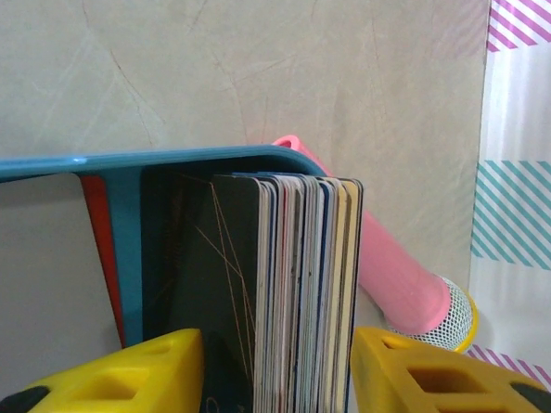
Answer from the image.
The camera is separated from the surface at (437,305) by 19.7 cm.
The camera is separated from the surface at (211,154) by 9.0 cm.
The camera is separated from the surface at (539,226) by 29.7 cm.
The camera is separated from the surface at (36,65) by 9.9 cm.
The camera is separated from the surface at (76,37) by 10.4 cm.
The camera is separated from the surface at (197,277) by 10.1 cm.
